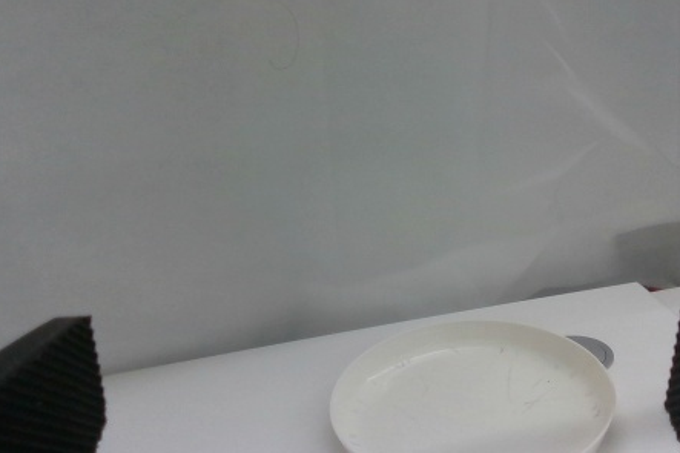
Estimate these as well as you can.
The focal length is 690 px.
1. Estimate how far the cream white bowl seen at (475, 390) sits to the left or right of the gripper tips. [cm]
7.5 cm to the right to line up with the cream white bowl seen at (475, 390).
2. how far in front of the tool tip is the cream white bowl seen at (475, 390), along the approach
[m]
0.314 m along the approach axis.
